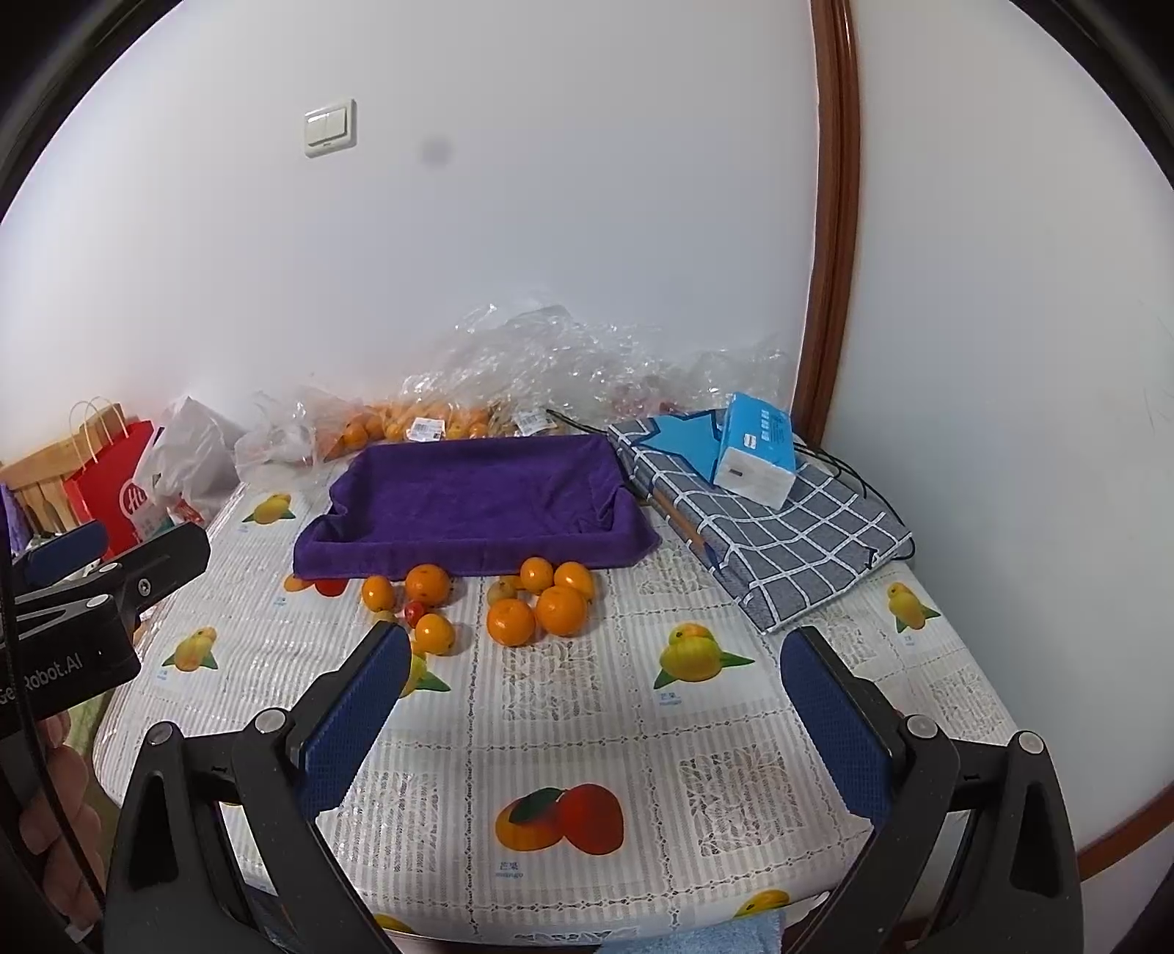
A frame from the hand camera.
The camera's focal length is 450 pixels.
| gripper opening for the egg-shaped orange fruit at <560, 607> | 4.2 centimetres |
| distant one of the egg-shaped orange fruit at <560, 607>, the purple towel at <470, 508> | the purple towel |
